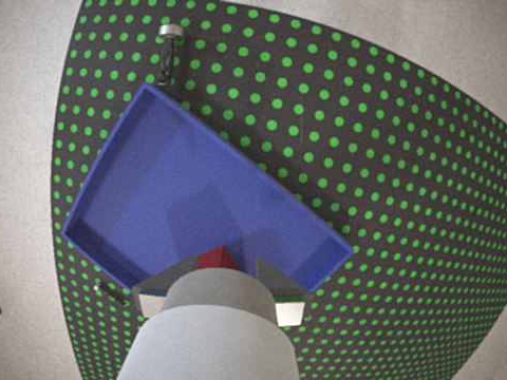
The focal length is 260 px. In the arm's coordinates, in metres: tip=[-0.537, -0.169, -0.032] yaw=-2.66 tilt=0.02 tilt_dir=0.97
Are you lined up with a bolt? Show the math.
Bolt: pixel (169, 51)
Where the gripper would land: (231, 227)
Offset right in the image ≈ -0.053 m
Offset up in the image ≈ 0.155 m
Image right, in the arm's axes = (cos(yaw), sin(yaw)) = (cos(-2.66), sin(-2.66)) = (-0.886, -0.463)
Image up, in the arm's axes = (-sin(yaw), cos(yaw)) = (0.463, -0.886)
Move = offset right × image right + offset up × image up = -0.053 × (-0.886, -0.463) + 0.155 × (0.463, -0.886) = (0.119, -0.113) m
Goal = tip + move = (-0.537, -0.169) + (0.119, -0.113) = (-0.418, -0.282) m
Distance to move = √(0.119² + (-0.113)²) = 0.164 m
Lined up (within 0.02 m)? 0.164 ≥ 0.02, so no
